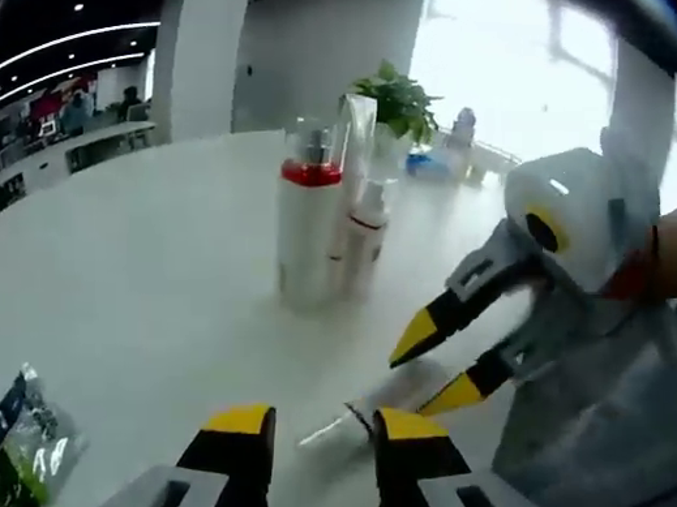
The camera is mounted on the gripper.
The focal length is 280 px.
- Determine whether the smaller white bottle near (x=367, y=224) is wider than 5 cm.
- No.
- whats closer to the camera the potted plant or the smaller white bottle near (x=367, y=224)
- The smaller white bottle.
